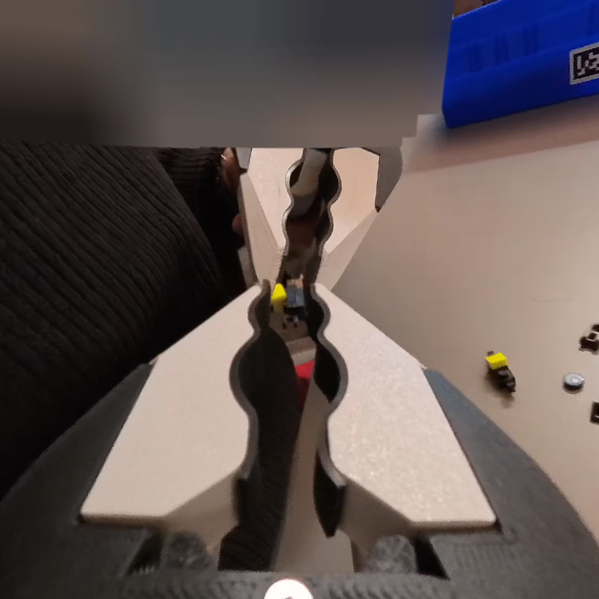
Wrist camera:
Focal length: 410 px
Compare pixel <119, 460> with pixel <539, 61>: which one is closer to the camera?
Pixel <119, 460>
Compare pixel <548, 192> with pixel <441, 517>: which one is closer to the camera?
Pixel <441, 517>
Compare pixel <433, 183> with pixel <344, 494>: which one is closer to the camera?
Pixel <344, 494>
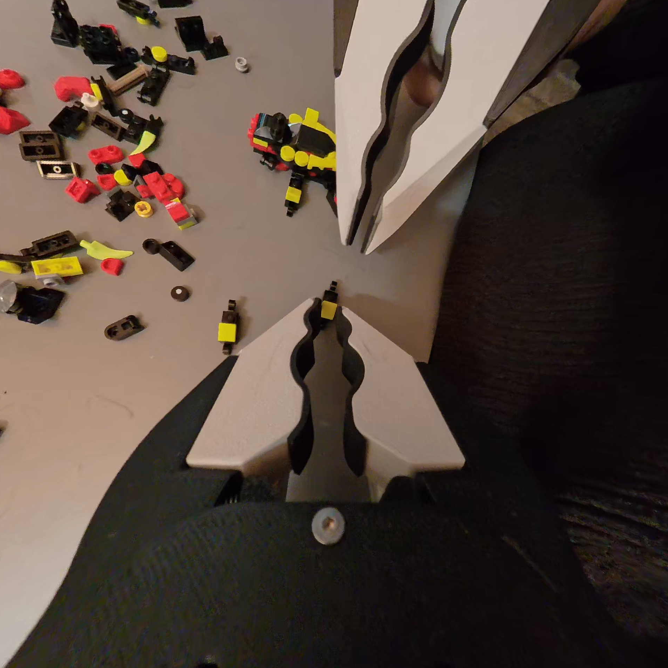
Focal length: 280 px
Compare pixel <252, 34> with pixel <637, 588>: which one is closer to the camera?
Pixel <637, 588>
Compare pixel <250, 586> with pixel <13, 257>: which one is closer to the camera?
Pixel <250, 586>
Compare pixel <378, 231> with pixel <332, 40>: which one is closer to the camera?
Pixel <378, 231>
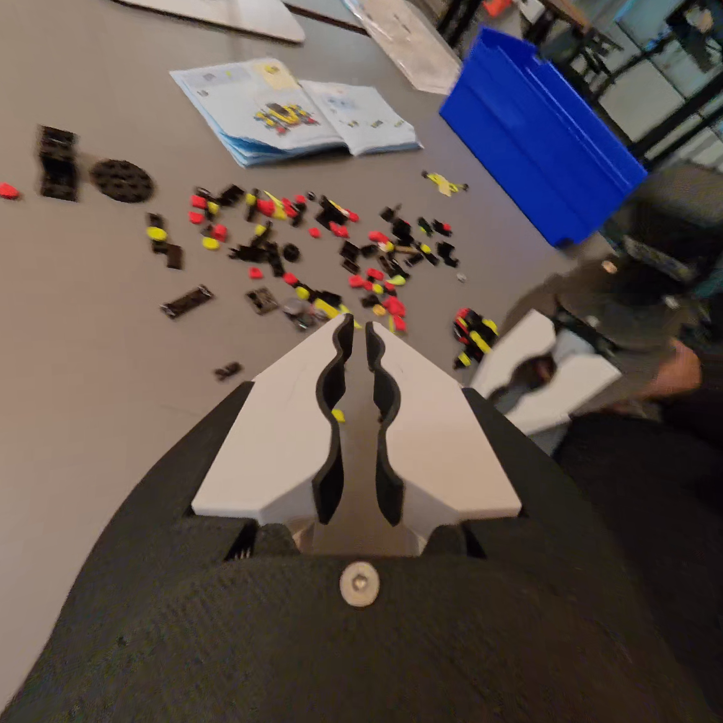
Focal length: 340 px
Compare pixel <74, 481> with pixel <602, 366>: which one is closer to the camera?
Pixel <74, 481>
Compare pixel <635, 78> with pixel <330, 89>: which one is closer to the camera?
Pixel <330, 89>
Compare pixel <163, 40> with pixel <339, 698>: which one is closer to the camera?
Pixel <339, 698>
